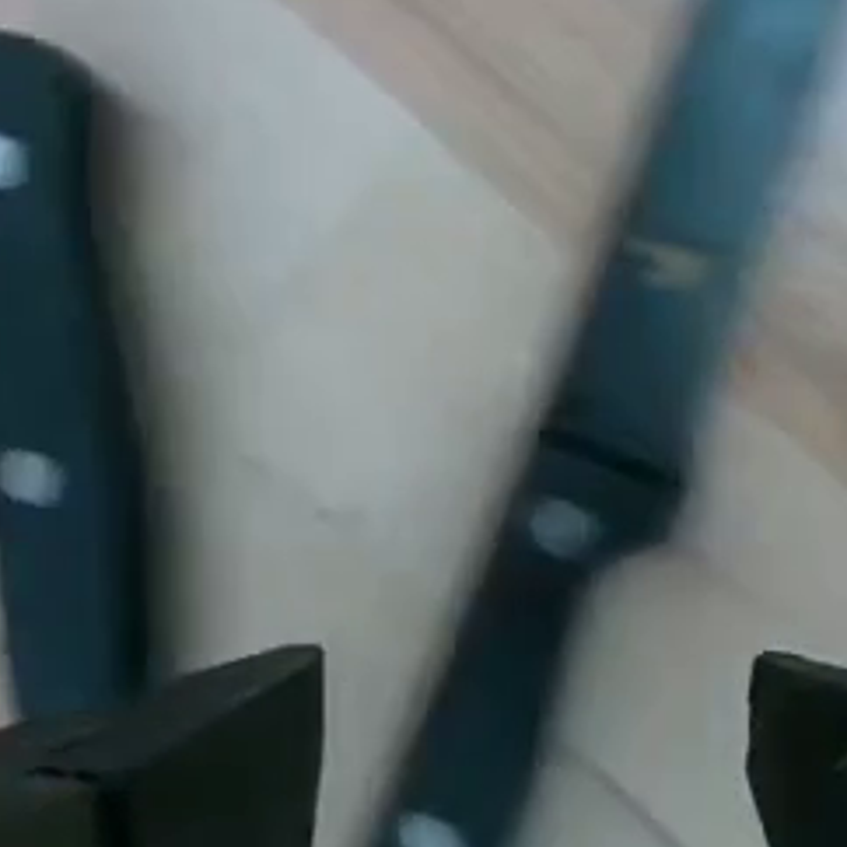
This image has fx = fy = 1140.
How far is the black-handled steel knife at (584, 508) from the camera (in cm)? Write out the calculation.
Actual size: about 1.7 cm
Edges: (520, 482), (660, 539)
Size in pixels = sqrt((660 - 520)^2 + (539 - 482)^2) = 151 px
Depth = focal length * actual size / size in pixels = 1140 * 1.7 / 151 = 12.8 cm
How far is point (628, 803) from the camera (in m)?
0.135
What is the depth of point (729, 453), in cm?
12.8
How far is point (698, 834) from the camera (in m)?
0.134
